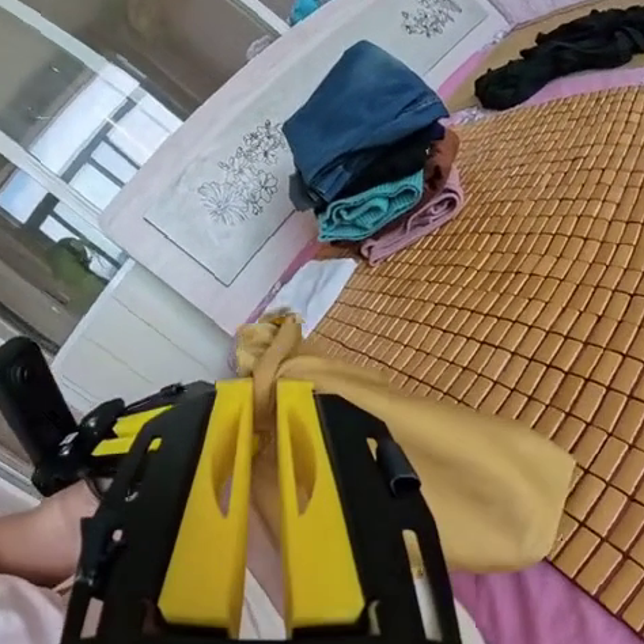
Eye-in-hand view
Relative to the camera, point [508, 268] sits at a depth of fifty-four centimetres.
Point [465, 599] and point [508, 268] are forty-four centimetres apart.
Point [243, 162] is at a depth of one hundred thirteen centimetres.
The camera sees point [228, 128] at a depth of one hundred ten centimetres.
